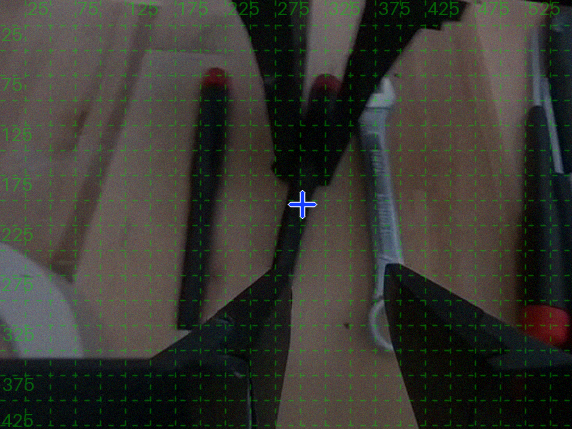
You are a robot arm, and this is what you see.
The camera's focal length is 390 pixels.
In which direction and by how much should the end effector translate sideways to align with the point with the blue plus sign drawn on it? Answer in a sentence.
The sideways correction needed to align the end effector with the point with the blue plus sign drawn on it is 1.2 centimetres left.
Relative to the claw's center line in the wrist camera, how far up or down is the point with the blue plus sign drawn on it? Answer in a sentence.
The TCP, moving up or down in the tool frame to center on the point with the blue plus sign drawn on it, needs to go 0.9 centimetres up.
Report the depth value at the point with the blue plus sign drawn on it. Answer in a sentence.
The estimated depth of the point with the blue plus sign drawn on it from the camera is 15.1 centimetres.
